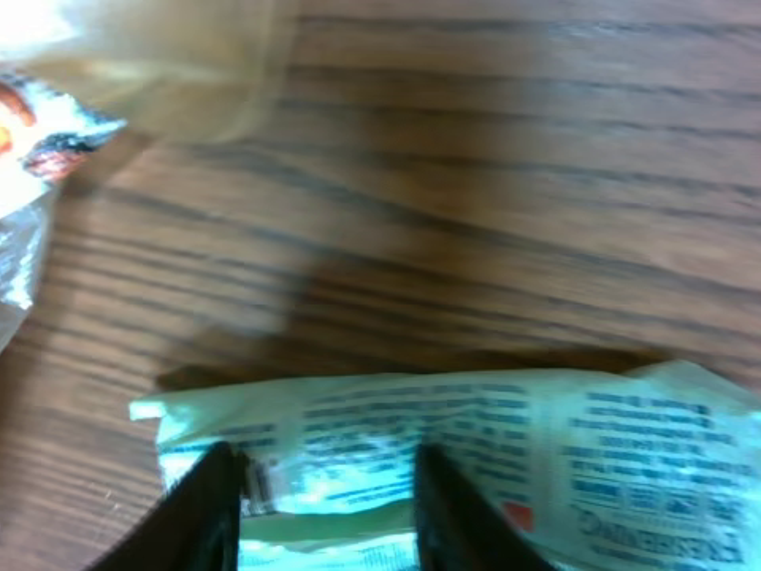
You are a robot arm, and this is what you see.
Current distance from fingertips to the packet at x=642, y=467 in centimeters? Format: JSON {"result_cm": 5.4}
